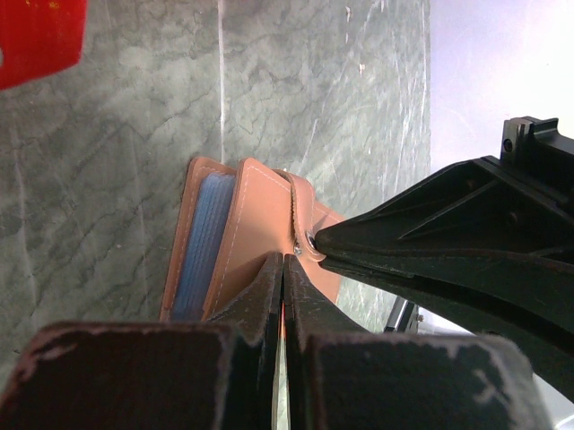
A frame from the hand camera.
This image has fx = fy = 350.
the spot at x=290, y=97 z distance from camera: 7.4 inches.
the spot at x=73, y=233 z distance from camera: 3.9 inches.
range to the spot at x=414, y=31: 15.2 inches.
